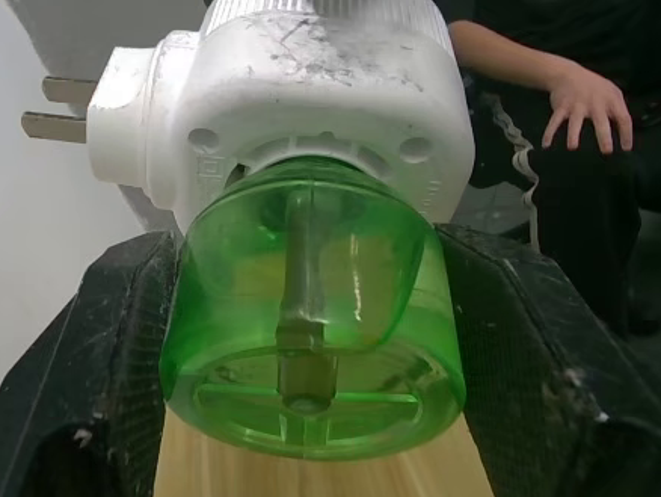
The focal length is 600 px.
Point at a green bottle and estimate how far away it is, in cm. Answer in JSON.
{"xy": [310, 343], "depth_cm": 7.1}
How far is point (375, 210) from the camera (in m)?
0.083
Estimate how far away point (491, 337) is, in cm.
7.5
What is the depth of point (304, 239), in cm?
7.8
